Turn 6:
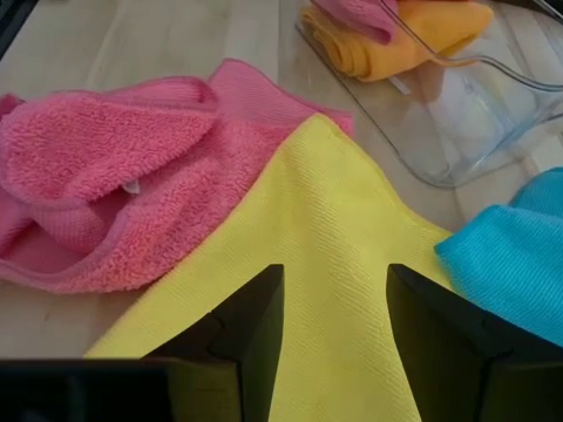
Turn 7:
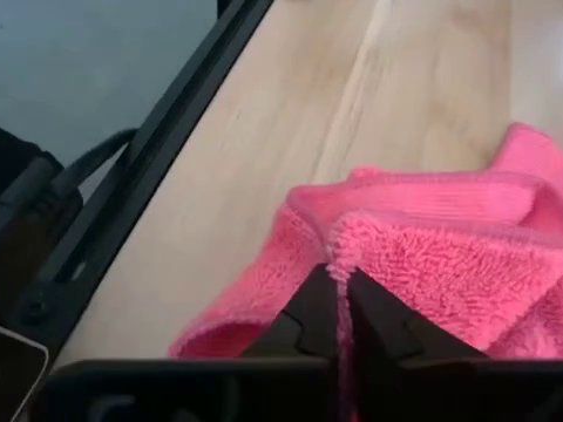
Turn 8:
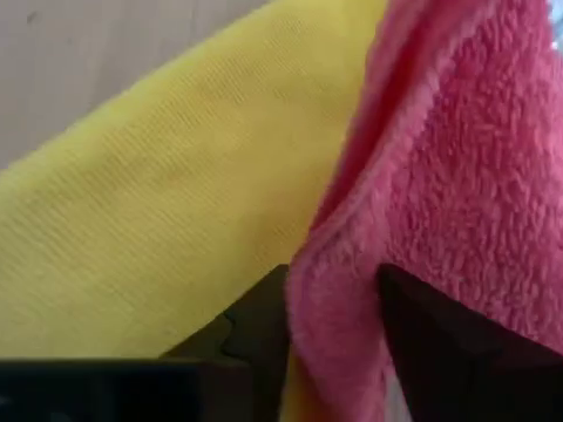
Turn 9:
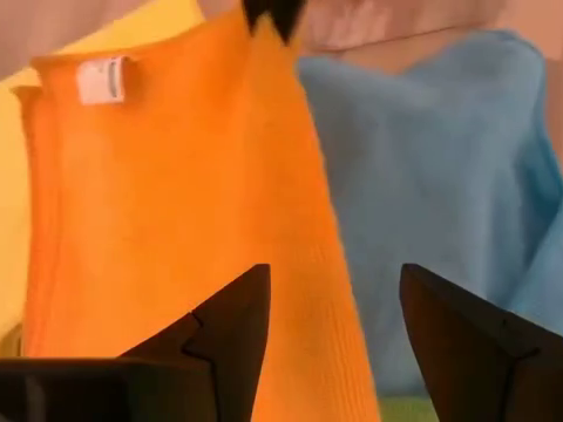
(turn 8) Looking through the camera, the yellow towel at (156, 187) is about 4.2 in away.
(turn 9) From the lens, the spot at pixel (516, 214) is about 7.1 in away.
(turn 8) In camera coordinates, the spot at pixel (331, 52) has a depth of 6.2 in.
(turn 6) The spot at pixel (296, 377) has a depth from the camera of 7.3 in.
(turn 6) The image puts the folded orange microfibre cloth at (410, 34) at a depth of 12.4 in.
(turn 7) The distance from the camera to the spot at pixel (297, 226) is 5.0 in.
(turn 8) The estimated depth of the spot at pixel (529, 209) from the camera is 4.4 in.
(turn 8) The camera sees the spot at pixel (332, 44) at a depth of 6.2 in.
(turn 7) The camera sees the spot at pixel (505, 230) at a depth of 4.9 in.
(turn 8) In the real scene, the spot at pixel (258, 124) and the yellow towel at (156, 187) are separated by 1.6 in, point to point.
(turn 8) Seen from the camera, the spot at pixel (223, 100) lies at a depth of 5.0 in.
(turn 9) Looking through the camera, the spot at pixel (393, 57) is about 9.8 in away.
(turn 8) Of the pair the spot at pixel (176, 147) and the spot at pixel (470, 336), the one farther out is the spot at pixel (176, 147).
